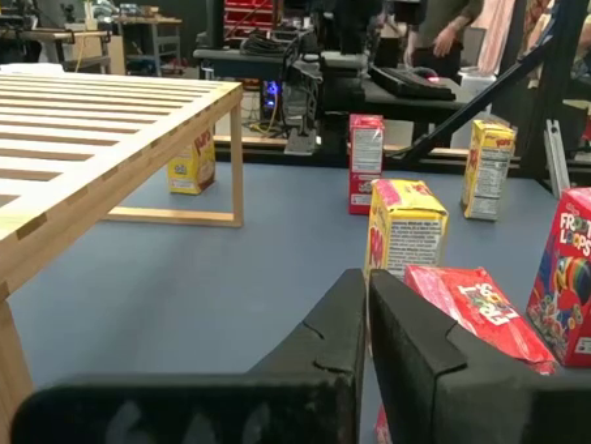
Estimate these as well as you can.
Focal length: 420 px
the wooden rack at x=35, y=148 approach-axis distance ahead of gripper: 4.3 inches
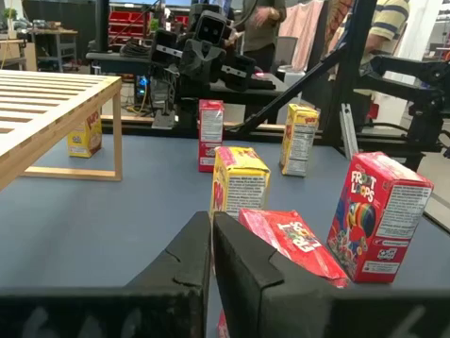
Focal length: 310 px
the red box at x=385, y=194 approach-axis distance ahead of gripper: 6.6 inches
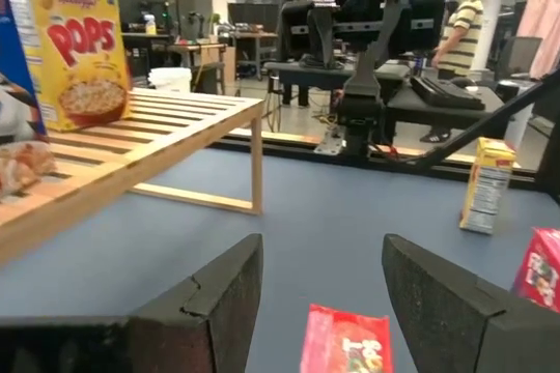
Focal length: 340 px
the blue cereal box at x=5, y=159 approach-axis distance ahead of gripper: 2.6 inches
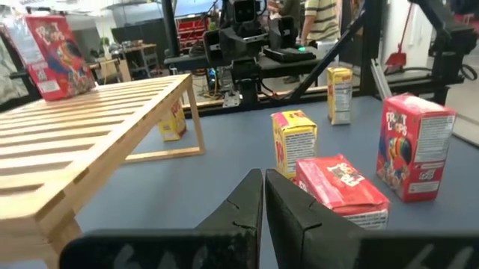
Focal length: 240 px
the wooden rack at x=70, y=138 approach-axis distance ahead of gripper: 3.8 inches
